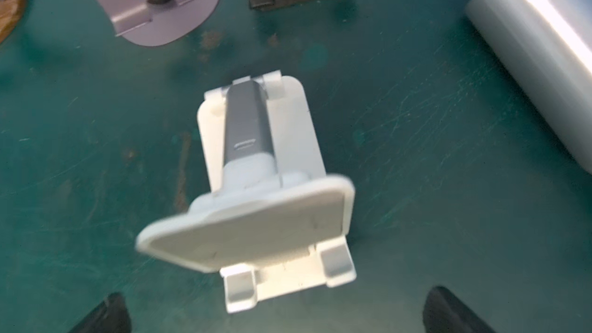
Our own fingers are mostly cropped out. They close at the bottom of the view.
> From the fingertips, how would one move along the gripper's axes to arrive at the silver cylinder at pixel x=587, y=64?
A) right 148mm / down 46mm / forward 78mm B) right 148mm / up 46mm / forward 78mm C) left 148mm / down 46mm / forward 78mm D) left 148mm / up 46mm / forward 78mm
B) right 148mm / up 46mm / forward 78mm
